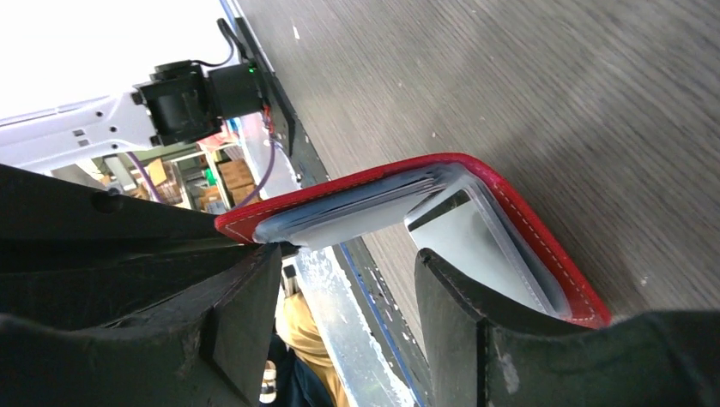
**Question:** Depth estimate for pixel (340, 303), please. Give it in millimeters. Roughly is fine.
**Answer:** ~508 millimeters

**Question:** Is pixel (376, 92) more remote from the camera than pixel (95, 47)? Return a boolean.
**Answer:** false

**Question:** depth from camera for pixel (217, 343)
Give it in millimeters. Roughly is fine.
**Answer:** ~79 millimeters

